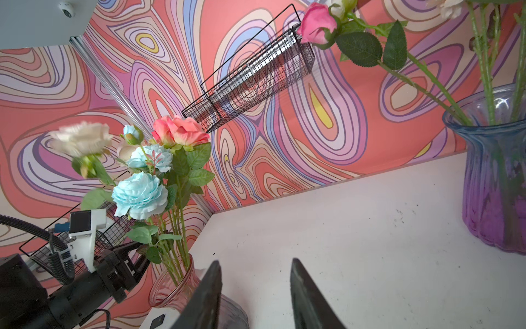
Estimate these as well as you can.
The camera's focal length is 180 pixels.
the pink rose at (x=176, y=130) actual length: 104 millimeters
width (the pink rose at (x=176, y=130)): 46 millimeters
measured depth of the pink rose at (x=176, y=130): 345 millimeters
